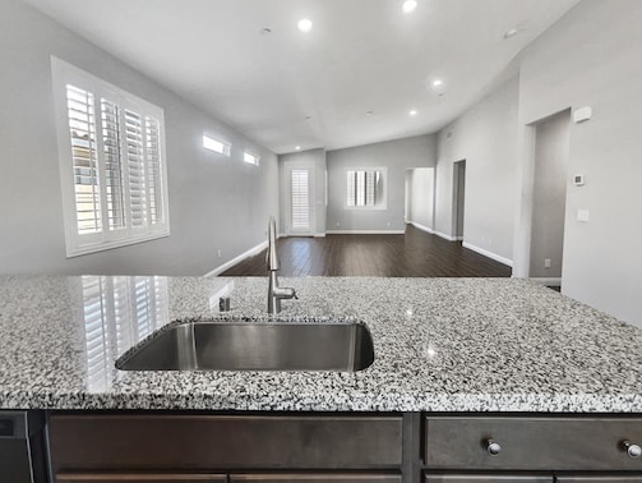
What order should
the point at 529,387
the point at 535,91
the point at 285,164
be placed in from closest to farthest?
the point at 529,387, the point at 535,91, the point at 285,164

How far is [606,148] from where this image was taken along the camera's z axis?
2.72 metres

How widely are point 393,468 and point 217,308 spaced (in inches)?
30.0

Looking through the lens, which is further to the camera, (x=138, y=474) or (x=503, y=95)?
(x=503, y=95)

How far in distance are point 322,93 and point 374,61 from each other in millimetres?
1047

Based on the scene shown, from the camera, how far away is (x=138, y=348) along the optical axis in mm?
933

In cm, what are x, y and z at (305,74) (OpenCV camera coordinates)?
(-16, -194, 369)

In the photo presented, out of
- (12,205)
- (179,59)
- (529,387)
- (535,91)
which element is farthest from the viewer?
(535,91)

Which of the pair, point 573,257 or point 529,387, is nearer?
point 529,387

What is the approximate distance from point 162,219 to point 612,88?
15.1 ft

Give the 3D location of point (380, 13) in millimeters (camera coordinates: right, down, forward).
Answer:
(506, -1895, 2565)

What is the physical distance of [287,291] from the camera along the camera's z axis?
1157 millimetres

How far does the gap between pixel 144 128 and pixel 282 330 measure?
3.13 m

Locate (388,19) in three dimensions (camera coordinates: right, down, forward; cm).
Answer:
(60, -193, 269)

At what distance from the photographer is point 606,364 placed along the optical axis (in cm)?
71

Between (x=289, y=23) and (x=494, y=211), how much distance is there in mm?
5004

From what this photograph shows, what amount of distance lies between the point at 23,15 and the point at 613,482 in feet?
11.2

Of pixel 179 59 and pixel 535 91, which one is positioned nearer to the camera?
pixel 179 59

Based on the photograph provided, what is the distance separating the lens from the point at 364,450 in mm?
687

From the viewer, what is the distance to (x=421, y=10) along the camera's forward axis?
261cm

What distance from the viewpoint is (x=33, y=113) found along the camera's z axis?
85.8 inches

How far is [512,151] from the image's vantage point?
5149mm

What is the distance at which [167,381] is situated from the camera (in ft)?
2.33
